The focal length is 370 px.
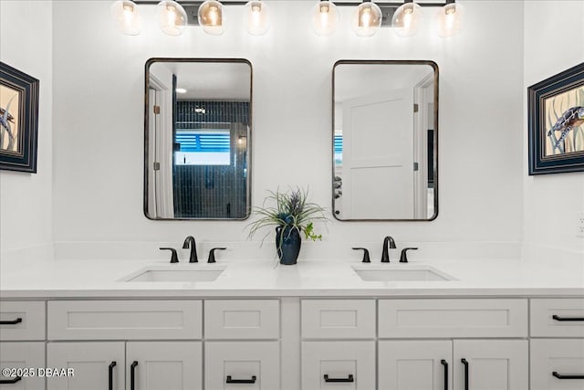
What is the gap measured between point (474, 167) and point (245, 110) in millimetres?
1247

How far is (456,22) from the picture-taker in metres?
1.85

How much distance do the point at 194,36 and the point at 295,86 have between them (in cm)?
59

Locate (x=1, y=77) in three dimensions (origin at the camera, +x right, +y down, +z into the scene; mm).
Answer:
(-1223, -495, 1555)

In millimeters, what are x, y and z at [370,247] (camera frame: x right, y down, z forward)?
(412, 279, 1950)

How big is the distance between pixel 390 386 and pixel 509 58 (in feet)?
5.73

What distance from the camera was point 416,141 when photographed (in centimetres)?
194

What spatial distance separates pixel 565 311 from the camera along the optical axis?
1360 mm

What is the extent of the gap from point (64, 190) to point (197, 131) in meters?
0.76

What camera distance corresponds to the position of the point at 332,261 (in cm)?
192

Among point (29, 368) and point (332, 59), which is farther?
point (332, 59)

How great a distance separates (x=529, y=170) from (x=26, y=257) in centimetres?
249

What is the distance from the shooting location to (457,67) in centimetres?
197

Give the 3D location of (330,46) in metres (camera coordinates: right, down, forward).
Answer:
(0.21, -0.79, 1.96)

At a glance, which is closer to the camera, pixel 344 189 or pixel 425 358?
pixel 425 358

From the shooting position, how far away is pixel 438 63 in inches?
77.4

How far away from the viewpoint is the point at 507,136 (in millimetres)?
1961

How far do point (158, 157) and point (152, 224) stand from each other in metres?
0.35

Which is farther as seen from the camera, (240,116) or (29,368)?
(240,116)

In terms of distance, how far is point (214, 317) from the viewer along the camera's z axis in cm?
134

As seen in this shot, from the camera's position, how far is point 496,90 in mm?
1963
